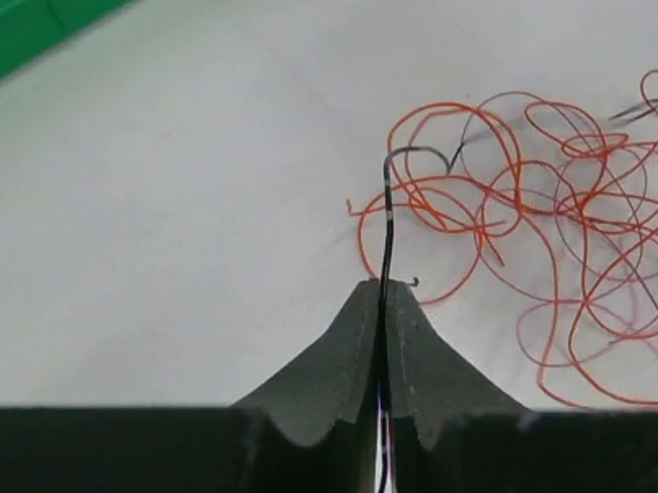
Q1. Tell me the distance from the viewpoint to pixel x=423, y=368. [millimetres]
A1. 92 mm

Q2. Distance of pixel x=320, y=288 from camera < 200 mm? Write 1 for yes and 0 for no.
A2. 0

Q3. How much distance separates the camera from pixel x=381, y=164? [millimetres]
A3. 415 mm

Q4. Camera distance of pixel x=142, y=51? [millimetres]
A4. 450 mm

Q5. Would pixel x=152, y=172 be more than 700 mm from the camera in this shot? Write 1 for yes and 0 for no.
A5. 0

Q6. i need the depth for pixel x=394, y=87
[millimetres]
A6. 435 mm

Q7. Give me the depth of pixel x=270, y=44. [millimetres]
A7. 450 mm

